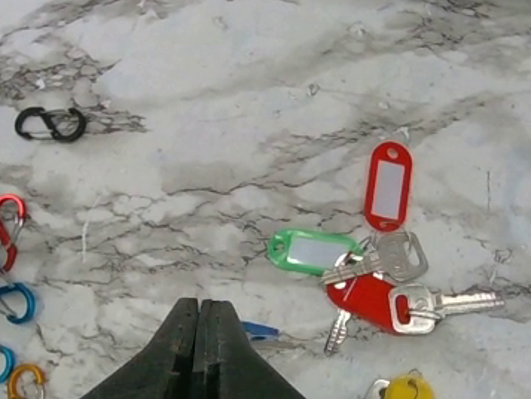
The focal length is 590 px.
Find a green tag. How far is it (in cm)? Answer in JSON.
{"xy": [310, 249], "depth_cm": 30.7}
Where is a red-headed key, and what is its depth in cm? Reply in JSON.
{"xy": [363, 298], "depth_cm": 28.9}
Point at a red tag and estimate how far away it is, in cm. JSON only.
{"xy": [388, 183], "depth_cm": 30.3}
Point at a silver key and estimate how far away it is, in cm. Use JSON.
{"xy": [449, 307], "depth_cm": 27.9}
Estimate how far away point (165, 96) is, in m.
0.362
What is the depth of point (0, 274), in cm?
34.9
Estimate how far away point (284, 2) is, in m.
0.359
